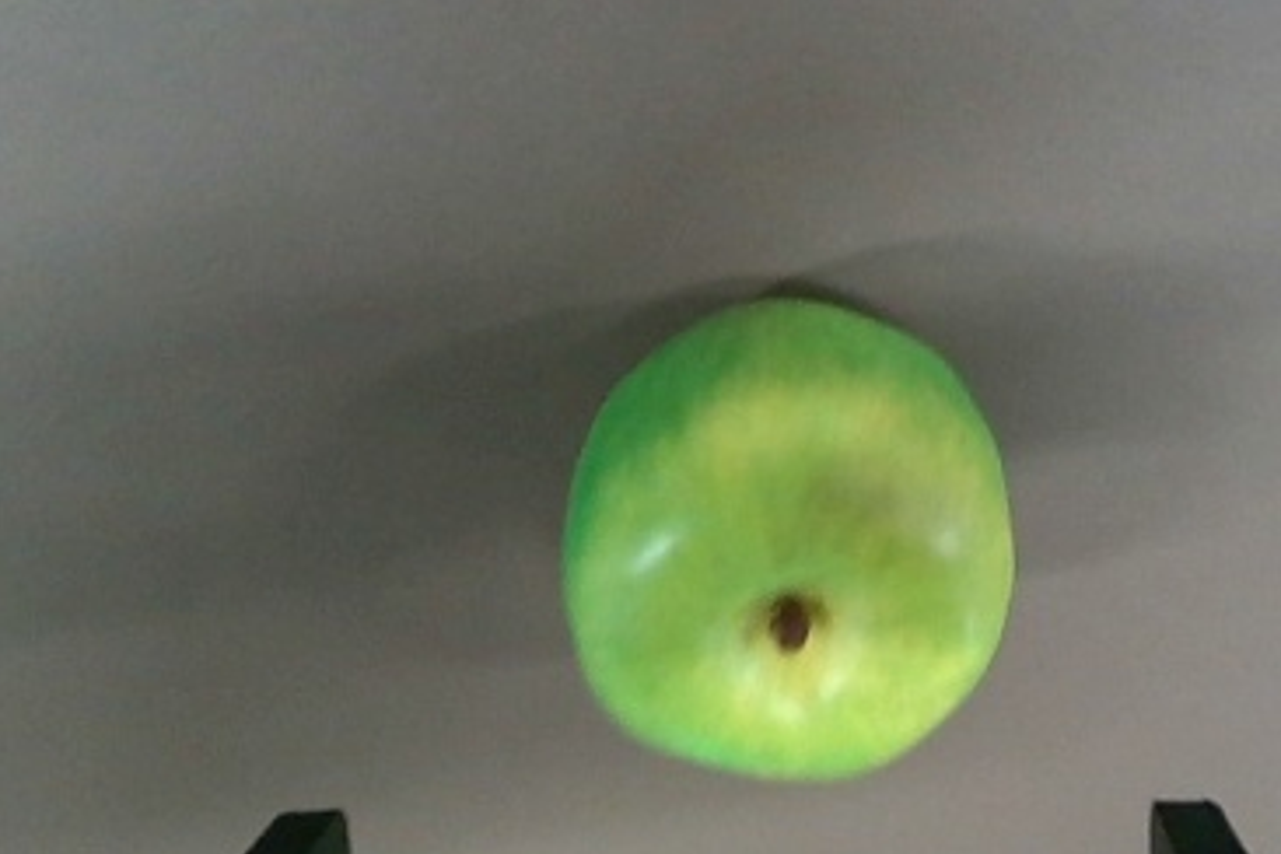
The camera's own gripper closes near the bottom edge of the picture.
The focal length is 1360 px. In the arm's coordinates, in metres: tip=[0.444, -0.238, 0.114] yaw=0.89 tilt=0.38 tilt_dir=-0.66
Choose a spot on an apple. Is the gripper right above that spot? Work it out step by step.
Apple: at (789, 509)
Spot straight below the gripper: (764, 560)
Gap right in the picture ~ 0.004 m
Gap up in the picture ~ 0.007 m
Picture right, in the arm's axes = (cos(yaw), sin(yaw)) = (cos(0.89), sin(0.89)) = (0.629, 0.777)
Picture up, in the arm's axes = (-sin(yaw), cos(yaw)) = (-0.777, 0.629)
Move = gap right * picture right + gap up * picture up = 0.004 * (0.629, 0.777) + 0.007 * (-0.777, 0.629) = (-0.003, 0.008) m
Goal = tip + move = (0.444, -0.238) + (-0.003, 0.008) = (0.441, -0.230) m
Distance to move = sqrt((-0.003)**2 + 0.008**2) = 0.009 m
Lined up (within 0.02 m)? 0.009 < 0.02, so yes
